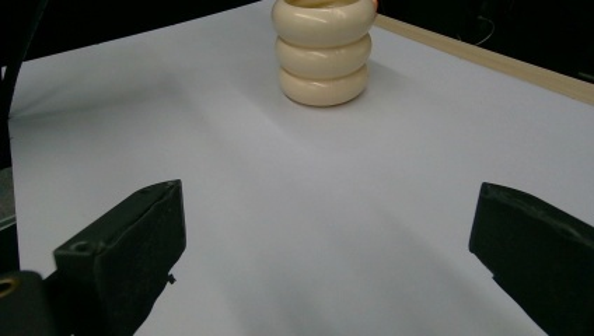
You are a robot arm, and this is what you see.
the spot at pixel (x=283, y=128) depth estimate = 12.2 inches
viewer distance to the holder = 11.5 inches
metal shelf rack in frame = false
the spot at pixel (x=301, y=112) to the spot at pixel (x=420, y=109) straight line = 4.9 inches
